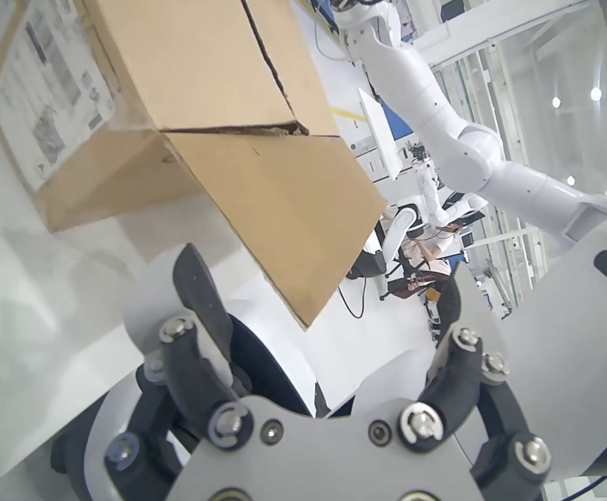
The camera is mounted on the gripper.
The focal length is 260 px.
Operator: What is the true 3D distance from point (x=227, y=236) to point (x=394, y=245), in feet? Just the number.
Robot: 6
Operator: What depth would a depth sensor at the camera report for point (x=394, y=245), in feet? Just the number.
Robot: 7
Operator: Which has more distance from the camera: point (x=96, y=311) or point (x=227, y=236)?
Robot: point (x=227, y=236)
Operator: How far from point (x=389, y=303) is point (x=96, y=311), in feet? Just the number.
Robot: 10
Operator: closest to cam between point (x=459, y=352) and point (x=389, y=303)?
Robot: point (x=459, y=352)
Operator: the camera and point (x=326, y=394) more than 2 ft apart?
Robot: Yes
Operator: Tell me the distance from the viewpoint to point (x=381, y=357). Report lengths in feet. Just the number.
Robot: 8
